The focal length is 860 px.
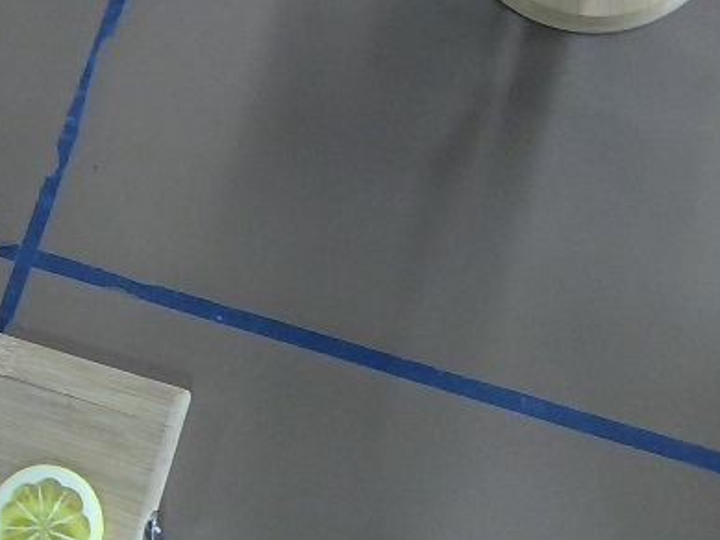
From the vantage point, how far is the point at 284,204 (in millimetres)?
459

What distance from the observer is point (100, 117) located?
469 mm

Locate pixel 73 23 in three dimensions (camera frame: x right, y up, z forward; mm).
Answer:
(-164, 141, 476)

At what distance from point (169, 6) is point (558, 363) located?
289mm

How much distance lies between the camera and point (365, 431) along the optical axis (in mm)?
444

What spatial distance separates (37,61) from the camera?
1.557 ft

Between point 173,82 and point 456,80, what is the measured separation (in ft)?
0.517

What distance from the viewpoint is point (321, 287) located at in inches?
17.85

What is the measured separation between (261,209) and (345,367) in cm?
9.5

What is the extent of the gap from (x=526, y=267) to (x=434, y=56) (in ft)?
0.412

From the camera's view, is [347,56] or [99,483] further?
[347,56]

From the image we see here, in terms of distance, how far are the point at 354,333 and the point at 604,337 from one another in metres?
0.127

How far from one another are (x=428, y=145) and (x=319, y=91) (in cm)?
6.7

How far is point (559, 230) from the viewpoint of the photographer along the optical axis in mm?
452

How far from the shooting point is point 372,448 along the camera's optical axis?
0.443m

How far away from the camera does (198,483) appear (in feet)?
1.457

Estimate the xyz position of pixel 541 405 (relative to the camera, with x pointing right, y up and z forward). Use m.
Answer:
(0.091, -0.068, 0.442)

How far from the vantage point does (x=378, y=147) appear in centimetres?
46.1

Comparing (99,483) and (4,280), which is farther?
(4,280)

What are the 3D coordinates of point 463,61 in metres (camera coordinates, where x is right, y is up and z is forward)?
(0.057, 0.114, 0.465)

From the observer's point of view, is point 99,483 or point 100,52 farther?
point 100,52
